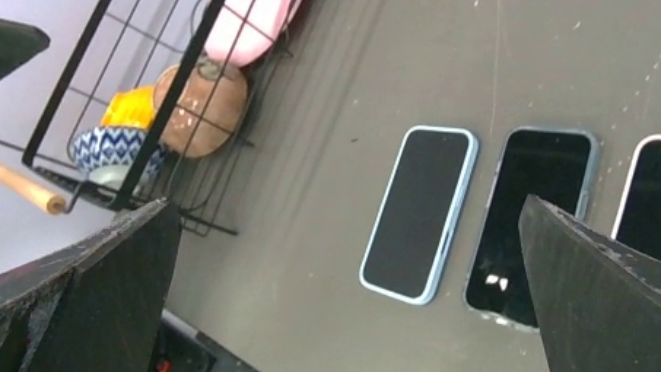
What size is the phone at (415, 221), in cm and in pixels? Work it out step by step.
True size: about 15.1 cm
Endpoints: (392, 296), (446, 128)
Size in pixels = sqrt((446 - 392)^2 + (296 - 128)^2) = 176 px
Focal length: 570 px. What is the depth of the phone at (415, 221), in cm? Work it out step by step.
Distance = focal length * true size / size in pixels = 570 * 15.1 / 176 = 48.9 cm
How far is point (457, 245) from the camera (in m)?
0.465
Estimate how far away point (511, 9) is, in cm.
52.7
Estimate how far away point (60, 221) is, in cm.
85.4
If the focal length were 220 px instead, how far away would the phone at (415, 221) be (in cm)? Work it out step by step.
Distance = focal length * true size / size in pixels = 220 * 15.1 / 176 = 18.9 cm
